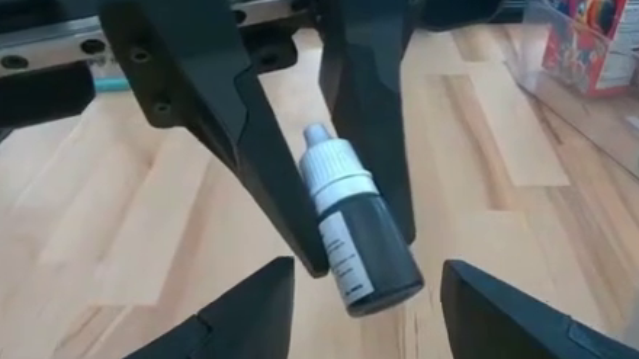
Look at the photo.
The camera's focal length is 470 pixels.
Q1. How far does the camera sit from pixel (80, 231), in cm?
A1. Maybe 33 centimeters.

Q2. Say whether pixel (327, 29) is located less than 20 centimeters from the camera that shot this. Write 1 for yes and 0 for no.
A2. 1

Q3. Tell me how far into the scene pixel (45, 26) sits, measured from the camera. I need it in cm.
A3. The camera is 13 centimeters from pixel (45, 26).

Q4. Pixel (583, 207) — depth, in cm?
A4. Somewhere near 32 centimeters.

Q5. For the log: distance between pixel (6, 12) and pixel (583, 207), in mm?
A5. They're about 331 millimeters apart.

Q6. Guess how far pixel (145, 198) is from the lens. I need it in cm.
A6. That's 35 centimeters.

